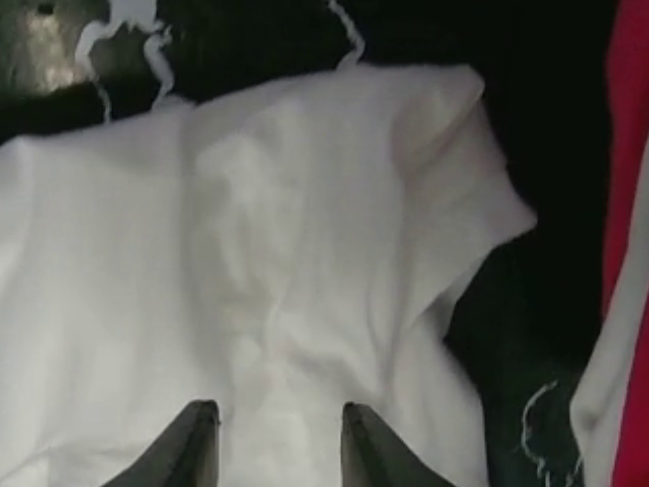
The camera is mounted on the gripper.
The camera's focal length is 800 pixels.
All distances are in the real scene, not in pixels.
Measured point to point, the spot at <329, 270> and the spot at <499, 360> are 63 mm apart.
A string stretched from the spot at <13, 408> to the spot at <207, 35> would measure 101 mm.
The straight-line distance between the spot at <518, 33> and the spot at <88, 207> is 99 mm.
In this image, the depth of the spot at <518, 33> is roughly 172 mm.
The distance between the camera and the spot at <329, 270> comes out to 175 mm.
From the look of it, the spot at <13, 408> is 190 mm from the camera.
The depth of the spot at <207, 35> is 175 mm.
